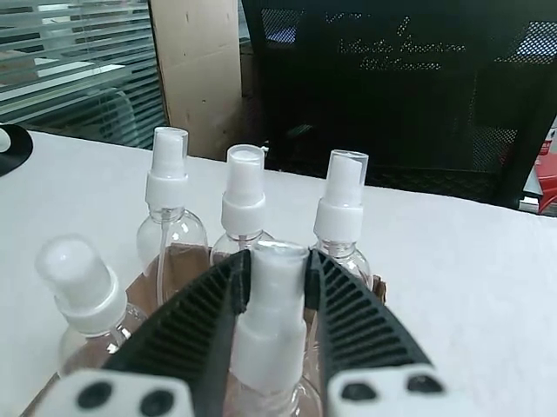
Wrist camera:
From the viewpoint of this shot, is the spot at pixel (513, 115) under 280 mm away? Yes or no?
Answer: No
Which has the lower depth value, the spot at pixel (482, 360) or the spot at pixel (243, 240)?
Answer: The spot at pixel (243, 240)
Who's farther from the camera here, the spot at pixel (41, 366) or the spot at pixel (524, 53)?
Answer: The spot at pixel (524, 53)
What's the distance to the spot at pixel (300, 72) from the camera position, in mm?
Answer: 633 mm
In this picture, how far from the camera is the spot at pixel (305, 36), in mm?
Answer: 592 mm
